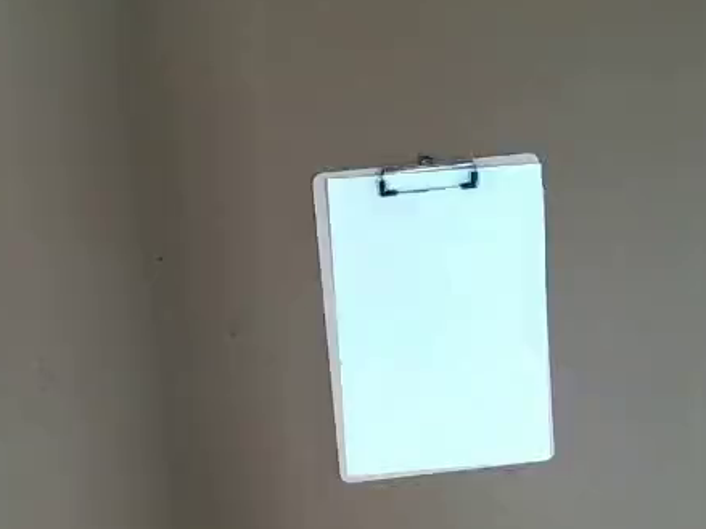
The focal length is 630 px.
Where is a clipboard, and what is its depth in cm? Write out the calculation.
Pixel: (431, 245)
Opposite edges: (425, 156), (450, 470)
Size in the image = sqrt((450 - 425)**2 + (470 - 156)**2) = 315 px
Actual size ~ 31.3 cm
Depth = focal length * actual size / size in the image = 630 * 31.3 / 315 = 62.6 cm
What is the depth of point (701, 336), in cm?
62.1
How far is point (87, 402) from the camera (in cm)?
61.8
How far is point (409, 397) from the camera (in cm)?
62.2
